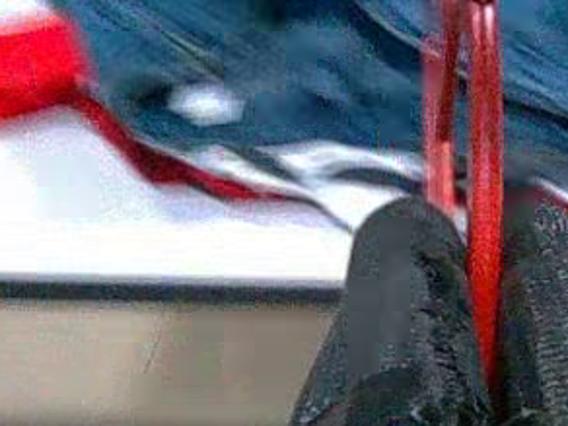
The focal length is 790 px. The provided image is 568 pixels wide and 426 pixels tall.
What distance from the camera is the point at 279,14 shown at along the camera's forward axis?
15.56 inches

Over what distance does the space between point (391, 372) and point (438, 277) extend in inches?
0.53

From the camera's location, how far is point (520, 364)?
63mm

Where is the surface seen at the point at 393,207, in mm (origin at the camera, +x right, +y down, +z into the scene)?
(12, -1, 83)

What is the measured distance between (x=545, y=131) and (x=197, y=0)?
0.631 feet

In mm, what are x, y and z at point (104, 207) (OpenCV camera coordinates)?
(-77, -3, 366)

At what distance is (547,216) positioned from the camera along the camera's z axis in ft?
0.260

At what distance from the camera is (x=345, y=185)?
0.349m

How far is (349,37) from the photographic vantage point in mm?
380

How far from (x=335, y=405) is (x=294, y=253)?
26.9 cm

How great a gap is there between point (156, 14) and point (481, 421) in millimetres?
382

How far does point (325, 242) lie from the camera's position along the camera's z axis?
33.5 cm

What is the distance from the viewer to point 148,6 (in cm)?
42.1

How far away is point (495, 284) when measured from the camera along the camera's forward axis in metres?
0.075

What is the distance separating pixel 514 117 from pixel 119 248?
17.2 centimetres

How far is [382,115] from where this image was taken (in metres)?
0.359

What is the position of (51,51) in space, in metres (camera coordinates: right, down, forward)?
(-0.131, -0.093, 0.479)
